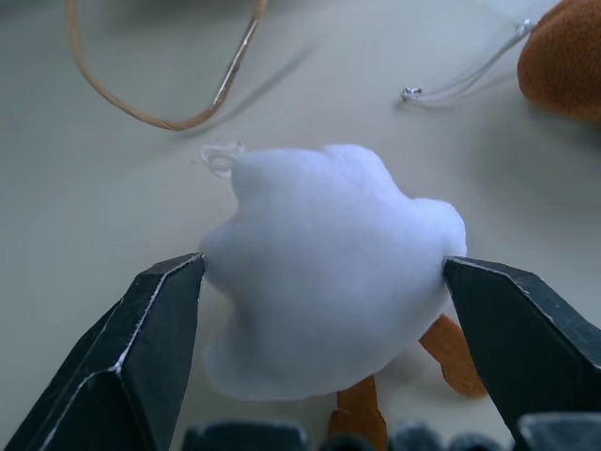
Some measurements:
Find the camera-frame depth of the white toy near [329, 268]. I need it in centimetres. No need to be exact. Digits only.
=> 9
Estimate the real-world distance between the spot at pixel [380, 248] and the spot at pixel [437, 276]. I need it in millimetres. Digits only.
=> 18
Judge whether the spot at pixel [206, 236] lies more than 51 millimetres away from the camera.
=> yep
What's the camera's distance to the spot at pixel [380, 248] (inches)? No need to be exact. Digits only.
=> 4
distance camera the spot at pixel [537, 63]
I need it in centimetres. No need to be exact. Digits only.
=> 14
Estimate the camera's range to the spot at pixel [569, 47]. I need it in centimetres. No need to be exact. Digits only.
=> 13
